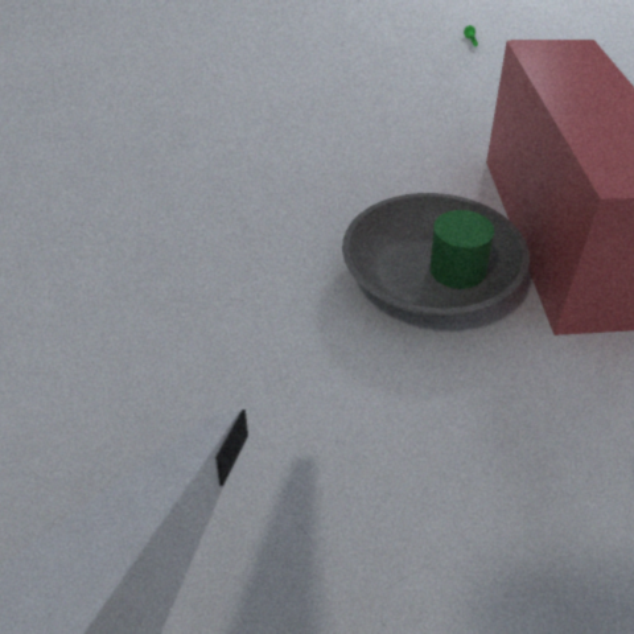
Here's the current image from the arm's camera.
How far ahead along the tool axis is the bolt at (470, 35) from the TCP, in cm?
That'd be 36.6cm.
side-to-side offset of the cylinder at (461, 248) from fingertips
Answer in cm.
Just about 1.1cm to the right.
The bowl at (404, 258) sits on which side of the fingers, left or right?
For the bowl at (404, 258), it's left.
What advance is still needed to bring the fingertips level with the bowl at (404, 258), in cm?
I'd say 12.9cm.
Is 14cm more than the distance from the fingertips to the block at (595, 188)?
Yes.
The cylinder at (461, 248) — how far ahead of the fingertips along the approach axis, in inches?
Around 4.0in to go.
